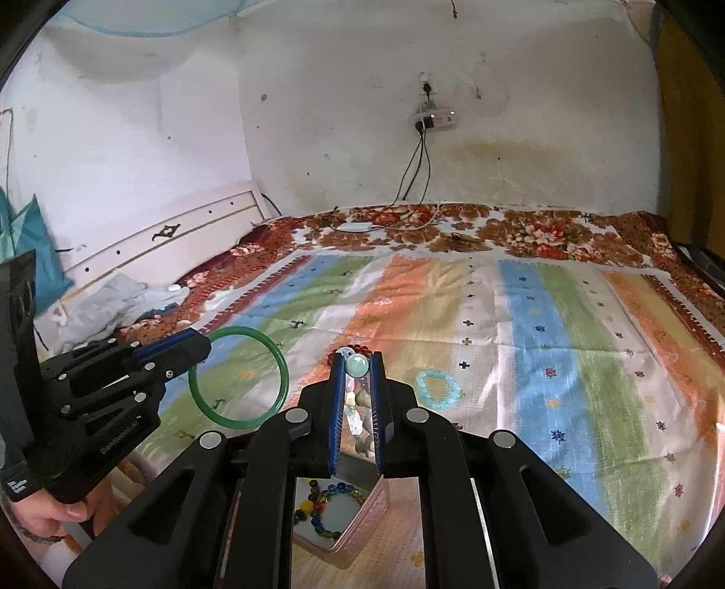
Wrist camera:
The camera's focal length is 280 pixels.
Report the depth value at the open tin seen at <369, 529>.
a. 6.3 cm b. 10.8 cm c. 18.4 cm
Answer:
c.
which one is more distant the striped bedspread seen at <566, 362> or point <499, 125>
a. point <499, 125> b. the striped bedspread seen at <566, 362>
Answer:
a.
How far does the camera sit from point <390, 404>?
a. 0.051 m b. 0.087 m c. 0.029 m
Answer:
b.
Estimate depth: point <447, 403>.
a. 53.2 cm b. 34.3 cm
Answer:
b.
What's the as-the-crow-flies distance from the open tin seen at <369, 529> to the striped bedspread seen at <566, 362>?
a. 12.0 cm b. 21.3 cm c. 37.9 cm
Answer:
c.
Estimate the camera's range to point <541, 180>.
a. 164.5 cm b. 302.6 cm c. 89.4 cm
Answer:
c.
